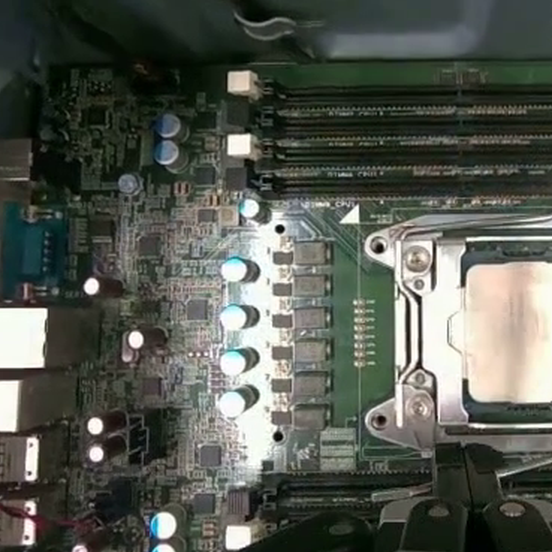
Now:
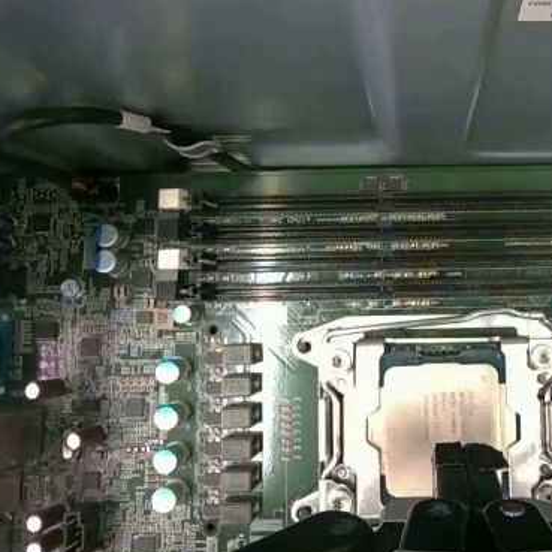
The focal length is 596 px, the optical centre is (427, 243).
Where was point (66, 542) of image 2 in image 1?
[129, 446]
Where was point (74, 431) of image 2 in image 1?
[133, 331]
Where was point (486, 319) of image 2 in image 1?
out of view
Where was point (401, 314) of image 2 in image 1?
[481, 213]
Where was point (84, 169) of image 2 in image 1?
[143, 54]
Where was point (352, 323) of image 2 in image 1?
[429, 222]
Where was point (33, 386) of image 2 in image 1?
[92, 281]
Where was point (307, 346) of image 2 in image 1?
[380, 246]
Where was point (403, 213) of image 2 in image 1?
[482, 107]
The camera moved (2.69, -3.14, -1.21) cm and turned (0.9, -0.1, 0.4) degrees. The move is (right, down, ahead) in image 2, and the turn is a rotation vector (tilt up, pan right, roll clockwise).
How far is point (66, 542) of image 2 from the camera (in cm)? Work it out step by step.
Match in image 1: (129, 446)
Lens distortion: too large to triangulate
Depth by eye ≈ 18.7 cm
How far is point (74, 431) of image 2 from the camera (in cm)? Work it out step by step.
Match in image 1: (133, 331)
Lens distortion: small
Corrected for the turn = (133, 331) rotated by (-0.9, 0.1, -0.4) degrees = (134, 343)
Shift in y = 343 - 431 = -88 px
Pixels from centre = 343 - 243 = 100 px
Depth = (focal length · move down - pixels from centre · move ahead) / shift = (596 · (-3.14) - 100 · (-1.21)) / (-88) = (-1871.44 - (-121)) / (-88) = -1750.44 / (-88) = 19.9 cm
